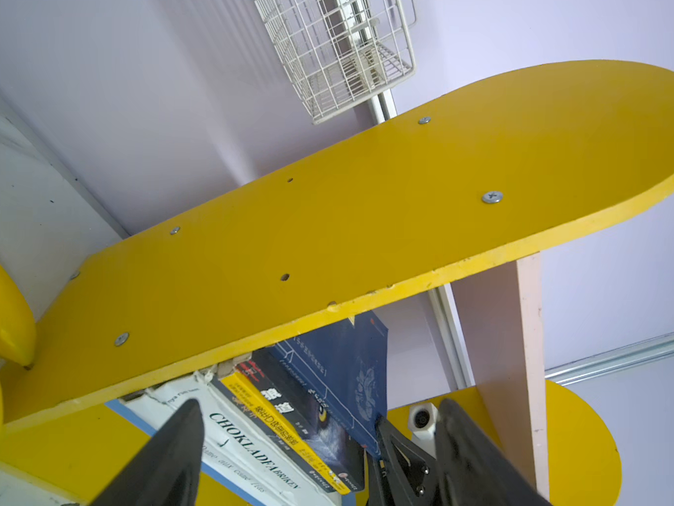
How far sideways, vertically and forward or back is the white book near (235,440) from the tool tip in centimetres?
left: 6.9 cm / down: 16.5 cm / forward: 9.9 cm
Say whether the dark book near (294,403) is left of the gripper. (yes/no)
yes
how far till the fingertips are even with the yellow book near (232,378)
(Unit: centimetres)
8.0 cm
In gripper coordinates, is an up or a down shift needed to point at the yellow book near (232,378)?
down
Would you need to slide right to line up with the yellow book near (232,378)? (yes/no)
no
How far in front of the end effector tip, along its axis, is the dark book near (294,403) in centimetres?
9.2 cm
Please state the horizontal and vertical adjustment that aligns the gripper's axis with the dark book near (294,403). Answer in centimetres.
left: 2.1 cm / down: 11.6 cm
